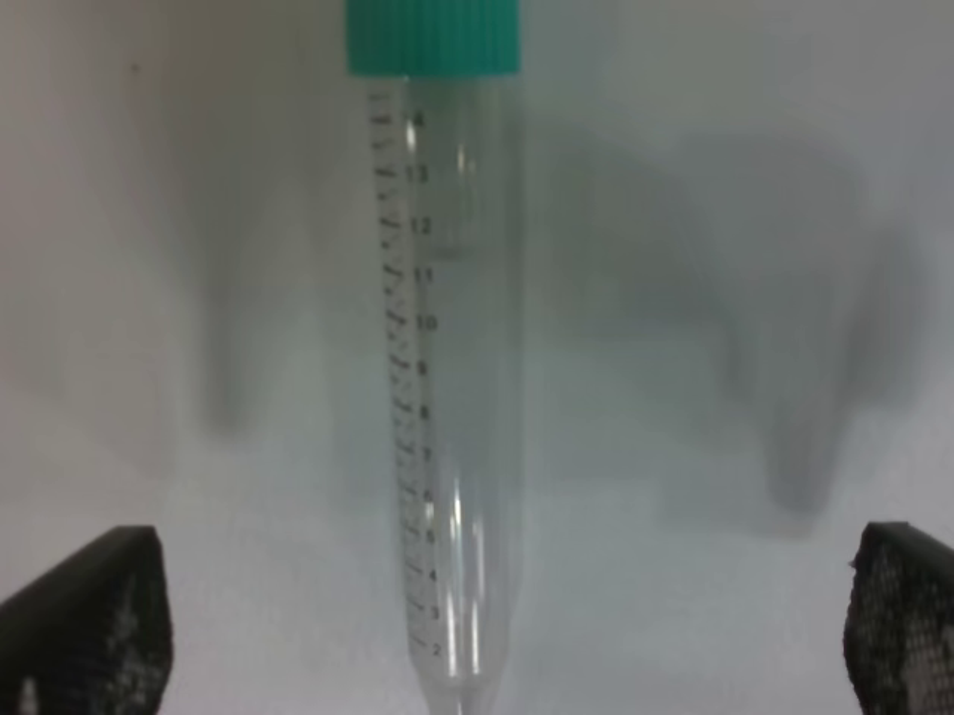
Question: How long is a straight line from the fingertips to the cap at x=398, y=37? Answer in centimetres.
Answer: Roughly 7.0 cm.

